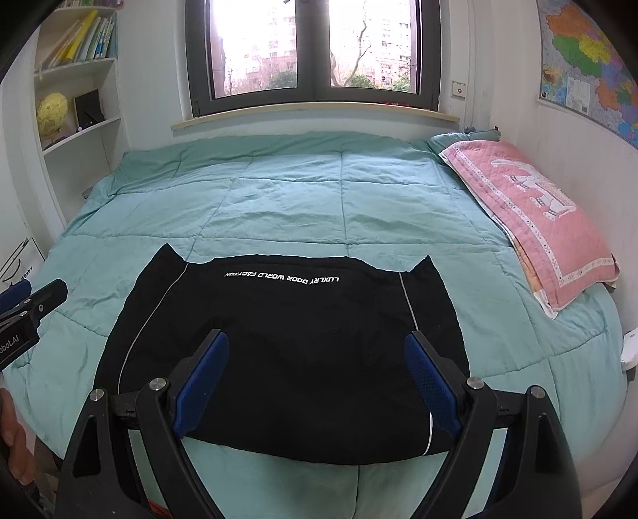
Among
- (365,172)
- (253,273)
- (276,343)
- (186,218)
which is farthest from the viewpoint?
(365,172)

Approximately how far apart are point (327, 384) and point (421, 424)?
0.112 meters

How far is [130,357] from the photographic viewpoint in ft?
0.759

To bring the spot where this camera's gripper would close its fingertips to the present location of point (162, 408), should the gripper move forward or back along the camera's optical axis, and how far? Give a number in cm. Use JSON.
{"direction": "back", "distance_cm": 6.9}

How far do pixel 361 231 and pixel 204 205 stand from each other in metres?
0.442

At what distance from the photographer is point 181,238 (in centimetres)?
53.0

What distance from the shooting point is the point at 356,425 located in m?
0.209

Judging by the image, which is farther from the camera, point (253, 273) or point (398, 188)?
point (398, 188)

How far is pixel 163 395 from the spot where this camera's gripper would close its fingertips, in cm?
8.5

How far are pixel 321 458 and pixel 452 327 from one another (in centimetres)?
21.4

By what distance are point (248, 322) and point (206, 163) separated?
32.44 inches

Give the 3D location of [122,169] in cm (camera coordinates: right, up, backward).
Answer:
(-91.3, 46.0, -81.0)

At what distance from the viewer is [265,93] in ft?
2.773

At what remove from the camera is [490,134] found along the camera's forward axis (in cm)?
64.0

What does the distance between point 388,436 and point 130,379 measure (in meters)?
0.301

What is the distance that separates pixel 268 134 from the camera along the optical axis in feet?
2.903

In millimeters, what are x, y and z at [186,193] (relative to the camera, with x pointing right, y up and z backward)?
(-422, 237, -688)

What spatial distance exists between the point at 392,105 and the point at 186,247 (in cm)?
89.8

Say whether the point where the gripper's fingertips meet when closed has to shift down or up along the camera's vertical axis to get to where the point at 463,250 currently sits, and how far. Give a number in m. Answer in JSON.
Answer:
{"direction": "up", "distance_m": 0.072}

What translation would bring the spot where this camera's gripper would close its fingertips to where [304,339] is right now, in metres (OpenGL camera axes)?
(-0.015, -0.043, -0.134)

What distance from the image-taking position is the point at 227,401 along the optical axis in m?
0.217

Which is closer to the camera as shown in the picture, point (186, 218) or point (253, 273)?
point (253, 273)

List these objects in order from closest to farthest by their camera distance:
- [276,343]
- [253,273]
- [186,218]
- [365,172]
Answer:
[276,343]
[253,273]
[186,218]
[365,172]

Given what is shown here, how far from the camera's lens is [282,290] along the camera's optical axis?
1.015 feet

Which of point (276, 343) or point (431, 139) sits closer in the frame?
point (276, 343)

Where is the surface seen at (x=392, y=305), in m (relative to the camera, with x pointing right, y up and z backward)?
(0.099, -0.050, -0.306)

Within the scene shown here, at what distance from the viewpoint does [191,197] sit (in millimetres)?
669
